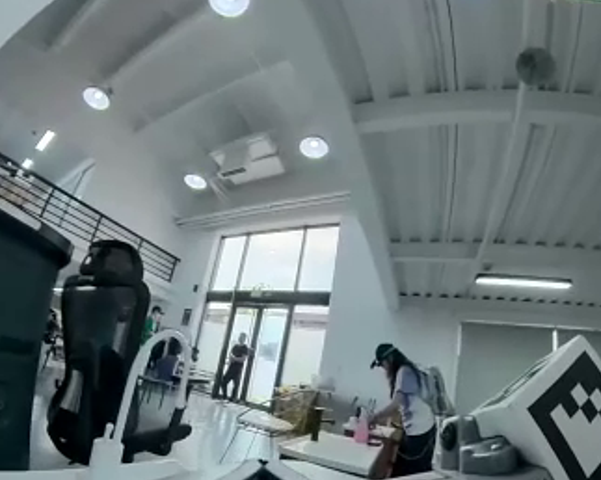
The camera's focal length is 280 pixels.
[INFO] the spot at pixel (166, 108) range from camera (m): 5.41
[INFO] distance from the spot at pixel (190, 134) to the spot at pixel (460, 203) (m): 5.51
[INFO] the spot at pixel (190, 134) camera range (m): 6.03
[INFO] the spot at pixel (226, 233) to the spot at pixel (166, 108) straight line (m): 3.40
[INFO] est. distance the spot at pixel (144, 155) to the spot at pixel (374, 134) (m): 6.26
